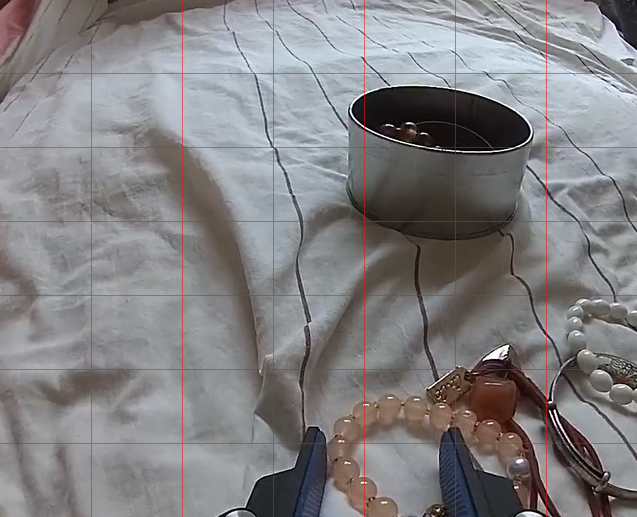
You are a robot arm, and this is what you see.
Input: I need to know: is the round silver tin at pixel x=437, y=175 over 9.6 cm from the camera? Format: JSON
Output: {"result": true}
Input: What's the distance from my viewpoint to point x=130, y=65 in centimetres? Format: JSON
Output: {"result_cm": 44.0}
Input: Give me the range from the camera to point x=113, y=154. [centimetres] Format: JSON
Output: {"result_cm": 23.8}
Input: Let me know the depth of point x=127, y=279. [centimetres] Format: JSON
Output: {"result_cm": 16.7}
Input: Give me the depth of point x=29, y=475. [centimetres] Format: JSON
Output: {"result_cm": 10.4}
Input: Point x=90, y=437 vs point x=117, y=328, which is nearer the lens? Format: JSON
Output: {"result": "point x=90, y=437"}
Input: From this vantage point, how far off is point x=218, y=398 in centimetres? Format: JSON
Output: {"result_cm": 12.7}
